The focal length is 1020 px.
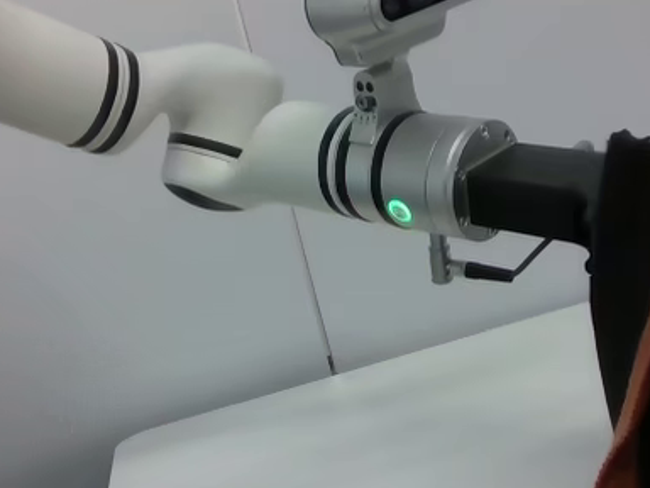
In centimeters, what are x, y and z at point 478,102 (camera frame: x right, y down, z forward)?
(12.5, -11.5, 84.5)

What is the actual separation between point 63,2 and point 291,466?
385 millimetres

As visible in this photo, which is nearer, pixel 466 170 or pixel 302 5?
pixel 466 170

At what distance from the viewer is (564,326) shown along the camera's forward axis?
0.821m

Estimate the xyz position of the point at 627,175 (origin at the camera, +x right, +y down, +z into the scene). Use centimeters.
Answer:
(10.7, -2.4, 36.2)

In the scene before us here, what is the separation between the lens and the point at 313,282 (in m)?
0.846

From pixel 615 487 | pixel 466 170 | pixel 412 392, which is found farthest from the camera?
pixel 412 392

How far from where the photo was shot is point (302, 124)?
1.780 feet

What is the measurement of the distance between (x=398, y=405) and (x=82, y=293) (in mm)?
271

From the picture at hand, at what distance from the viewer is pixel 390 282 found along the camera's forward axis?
2.808ft

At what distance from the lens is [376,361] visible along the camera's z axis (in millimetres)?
863

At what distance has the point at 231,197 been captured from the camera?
58.4 centimetres

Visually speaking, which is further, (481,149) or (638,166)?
(481,149)

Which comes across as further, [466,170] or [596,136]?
[596,136]

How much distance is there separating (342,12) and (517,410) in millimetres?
318

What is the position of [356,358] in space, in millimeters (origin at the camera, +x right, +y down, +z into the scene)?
(26, 97, 860)

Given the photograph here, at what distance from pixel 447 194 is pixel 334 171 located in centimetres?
7.2

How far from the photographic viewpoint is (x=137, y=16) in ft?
2.601

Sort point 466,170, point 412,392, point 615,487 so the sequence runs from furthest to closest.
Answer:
point 412,392 → point 466,170 → point 615,487

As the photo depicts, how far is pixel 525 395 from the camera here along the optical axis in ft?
2.241

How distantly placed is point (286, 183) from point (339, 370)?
0.340 metres

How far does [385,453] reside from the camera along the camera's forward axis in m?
0.645

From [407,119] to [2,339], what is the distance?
0.447m
